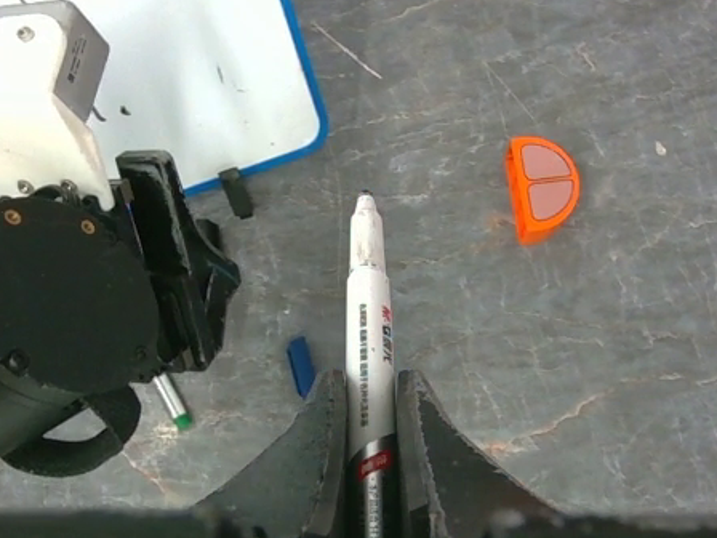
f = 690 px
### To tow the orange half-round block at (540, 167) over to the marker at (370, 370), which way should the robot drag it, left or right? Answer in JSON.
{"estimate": "left"}

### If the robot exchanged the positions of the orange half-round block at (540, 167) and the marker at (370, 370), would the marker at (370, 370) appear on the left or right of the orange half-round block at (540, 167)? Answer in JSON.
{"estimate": "right"}

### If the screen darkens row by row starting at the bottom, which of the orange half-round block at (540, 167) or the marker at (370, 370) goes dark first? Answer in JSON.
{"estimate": "the marker"}

